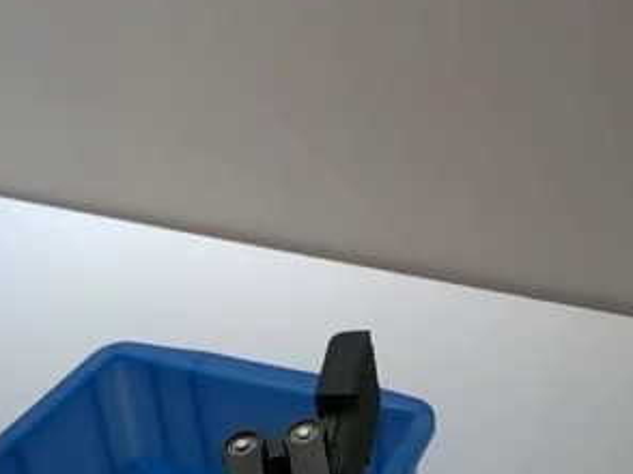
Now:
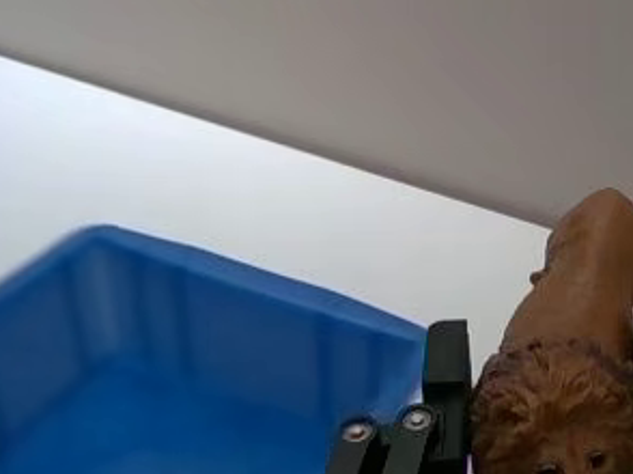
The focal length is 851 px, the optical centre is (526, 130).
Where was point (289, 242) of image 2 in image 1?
[288, 338]
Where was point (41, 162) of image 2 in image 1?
[49, 291]
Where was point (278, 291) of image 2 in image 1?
[285, 383]
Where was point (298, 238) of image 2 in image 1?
[296, 333]
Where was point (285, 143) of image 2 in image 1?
[275, 246]
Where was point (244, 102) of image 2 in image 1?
[233, 212]
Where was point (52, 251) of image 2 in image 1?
[77, 371]
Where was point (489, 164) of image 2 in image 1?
[466, 244]
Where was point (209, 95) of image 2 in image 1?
[200, 210]
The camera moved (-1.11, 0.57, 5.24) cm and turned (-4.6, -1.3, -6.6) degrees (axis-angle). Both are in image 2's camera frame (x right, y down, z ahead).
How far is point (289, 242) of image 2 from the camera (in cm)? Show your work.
In image 1: (288, 338)
Lens distortion: small
Without the rotation = (288, 338) rotated by (4.6, 1.3, 6.6) degrees = (294, 239)
Disparity in x = 294 − 289 = 5 px, too small to triangulate
Estimated depth ≈ 51.3 cm
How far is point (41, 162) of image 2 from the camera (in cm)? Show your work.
In image 1: (49, 291)
Lens distortion: small
Without the rotation = (49, 291) rotated by (4.6, 1.3, 6.6) degrees = (67, 166)
Disparity in x = 67 − 41 = 26 px
Pixels from centre = 67 − 526 = -459 px
Depth = (focal length × move right − pixels from centre × move ahead) / disparity = (851 × (-1.11) − (-459) × 5.24) / 26 = (-944.61 − (-2405.16)) / 26 = 1460.55 / 26 = 56.2 cm
